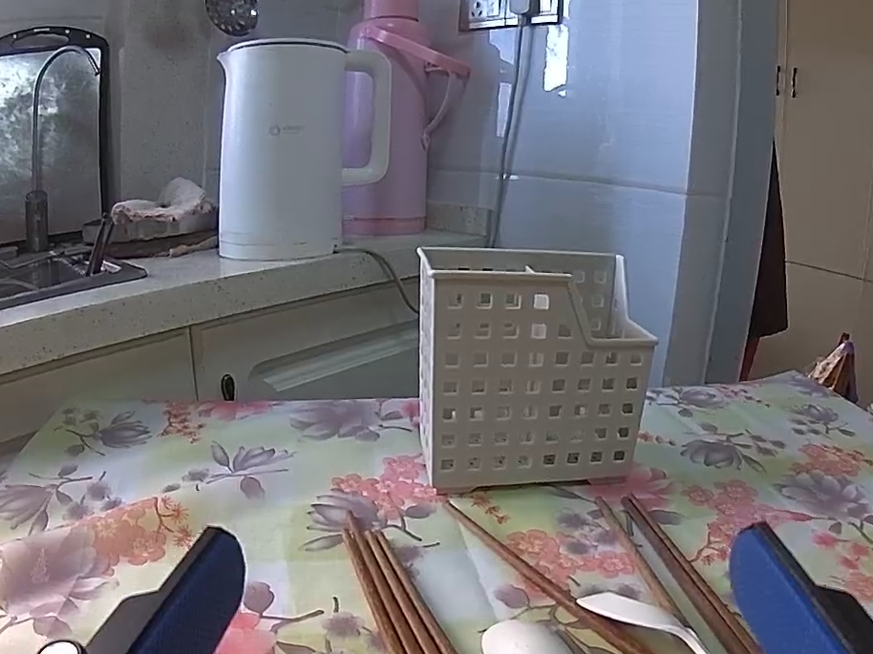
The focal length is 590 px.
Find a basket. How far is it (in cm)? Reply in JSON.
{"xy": [529, 390], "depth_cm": 36.4}
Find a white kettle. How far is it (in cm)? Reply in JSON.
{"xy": [286, 151], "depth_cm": 57.8}
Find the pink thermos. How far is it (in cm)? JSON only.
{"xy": [405, 114], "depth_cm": 77.0}
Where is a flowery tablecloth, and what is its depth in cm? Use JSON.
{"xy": [128, 559], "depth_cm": 28.0}
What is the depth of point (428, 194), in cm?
90.4
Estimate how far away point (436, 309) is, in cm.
33.1
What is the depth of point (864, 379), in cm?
206.4
